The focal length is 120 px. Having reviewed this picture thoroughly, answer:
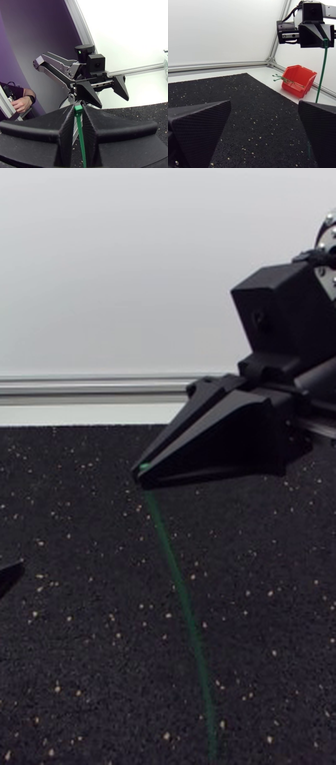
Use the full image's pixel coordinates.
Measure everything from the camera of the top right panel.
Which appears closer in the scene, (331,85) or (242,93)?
(242,93)

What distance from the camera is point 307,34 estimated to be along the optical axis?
0.679 feet

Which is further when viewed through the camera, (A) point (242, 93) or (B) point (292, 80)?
(B) point (292, 80)

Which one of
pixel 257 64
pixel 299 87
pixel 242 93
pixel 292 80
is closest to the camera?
pixel 242 93

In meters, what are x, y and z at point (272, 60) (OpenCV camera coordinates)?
(0.167, -0.199, 0.992)

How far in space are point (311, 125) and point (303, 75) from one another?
72.9 centimetres

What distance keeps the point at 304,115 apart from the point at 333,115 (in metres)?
0.035

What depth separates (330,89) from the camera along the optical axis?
0.731 metres

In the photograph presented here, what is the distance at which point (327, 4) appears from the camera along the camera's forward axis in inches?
23.99

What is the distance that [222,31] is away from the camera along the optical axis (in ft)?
1.980

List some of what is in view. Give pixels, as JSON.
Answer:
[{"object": "tie", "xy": [323, 68]}]

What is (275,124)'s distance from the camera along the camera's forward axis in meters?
0.374

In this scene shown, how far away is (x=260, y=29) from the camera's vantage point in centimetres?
79.3

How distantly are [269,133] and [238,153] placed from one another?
117 millimetres

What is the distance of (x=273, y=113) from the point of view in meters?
0.423

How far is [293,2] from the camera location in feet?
2.571

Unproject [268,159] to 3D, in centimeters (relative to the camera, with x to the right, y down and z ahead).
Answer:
(3.5, 18.0, 25.0)

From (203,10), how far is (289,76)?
1.958 feet
